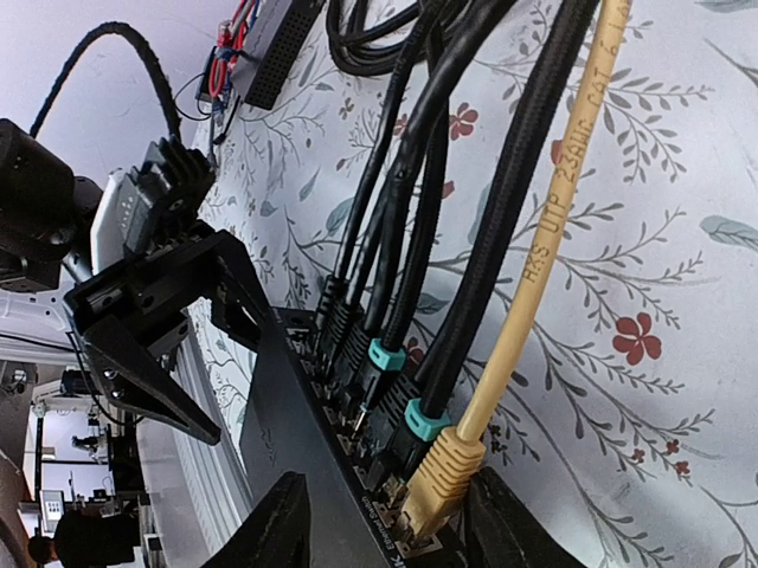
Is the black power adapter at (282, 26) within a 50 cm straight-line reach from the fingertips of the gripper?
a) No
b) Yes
b)
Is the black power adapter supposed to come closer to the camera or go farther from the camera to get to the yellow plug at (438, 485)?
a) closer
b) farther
a)
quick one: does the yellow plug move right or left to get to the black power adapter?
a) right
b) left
b)
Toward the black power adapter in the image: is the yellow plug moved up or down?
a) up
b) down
a)
